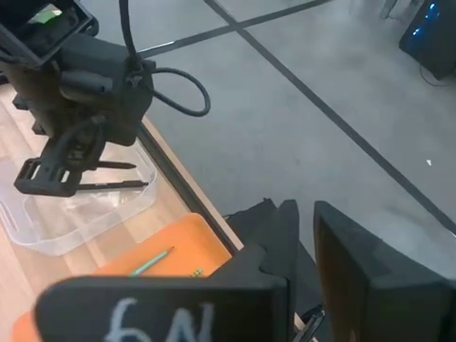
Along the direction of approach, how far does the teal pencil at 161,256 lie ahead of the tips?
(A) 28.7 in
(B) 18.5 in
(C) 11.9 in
(C)
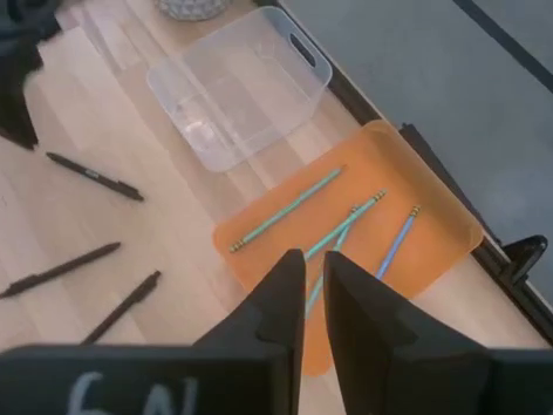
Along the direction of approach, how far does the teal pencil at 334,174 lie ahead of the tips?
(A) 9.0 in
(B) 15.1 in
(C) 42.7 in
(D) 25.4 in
(B)
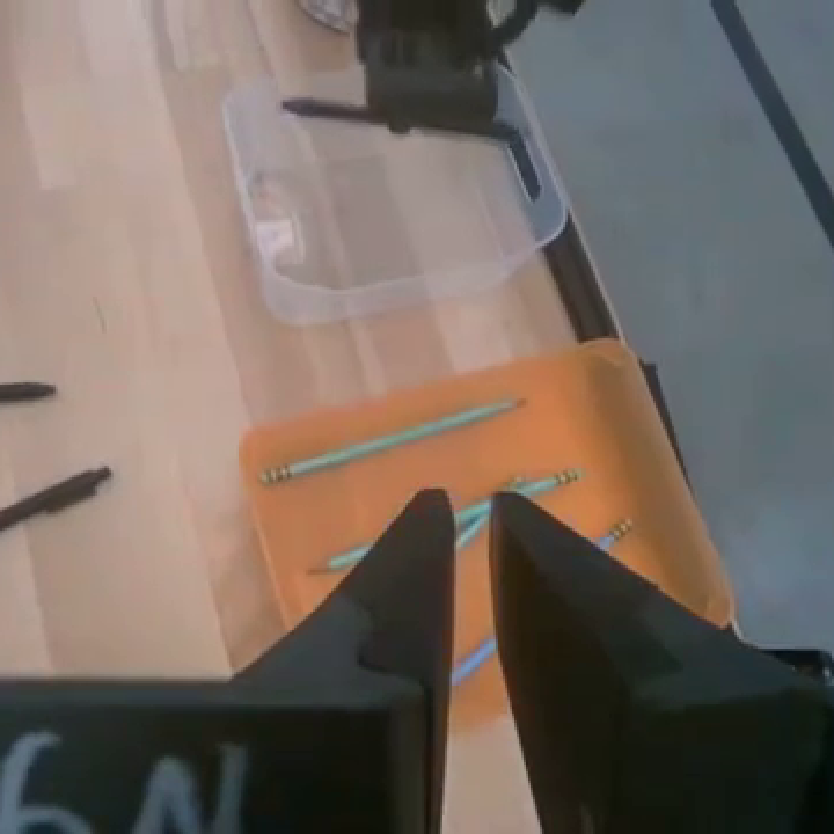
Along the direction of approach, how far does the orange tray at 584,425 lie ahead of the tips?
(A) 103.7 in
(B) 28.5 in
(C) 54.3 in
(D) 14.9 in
(D)
